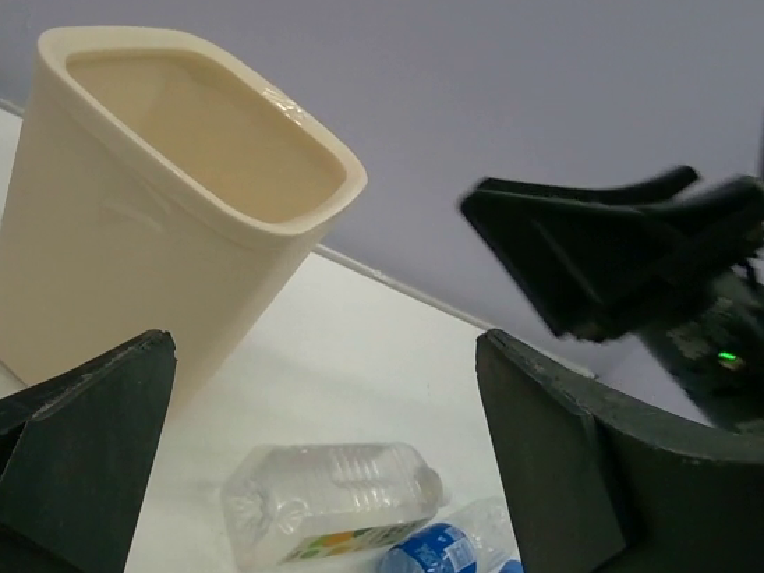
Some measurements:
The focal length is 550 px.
(1) Is the bottle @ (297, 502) narrower than a width of 5 inches?
Solution: yes
(2) The bottle doesn't move. Which way, right or left, does the bin @ (173, 188) need to travel in the image to reach it?
Solution: right
(3) Direction in the image for moving the bottle to the bin @ (173, 188)? Answer up or down.
Solution: up
